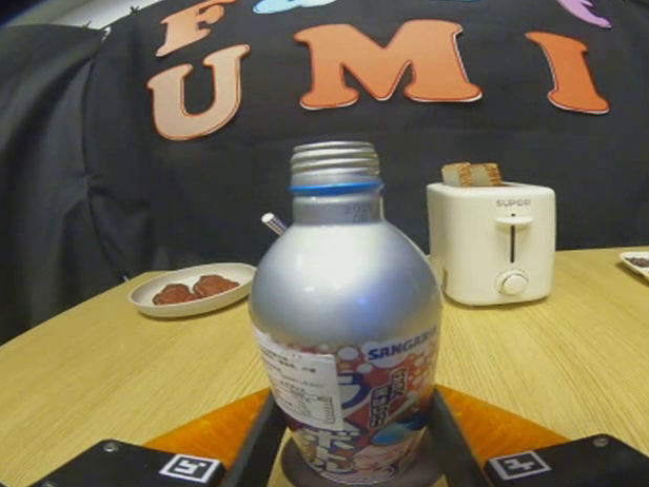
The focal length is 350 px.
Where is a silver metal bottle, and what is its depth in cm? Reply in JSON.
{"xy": [348, 304], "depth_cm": 9.6}
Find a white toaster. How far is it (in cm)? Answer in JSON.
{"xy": [492, 221], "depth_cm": 36.8}
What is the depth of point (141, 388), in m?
0.29
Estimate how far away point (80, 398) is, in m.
0.26
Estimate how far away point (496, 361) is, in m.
0.28
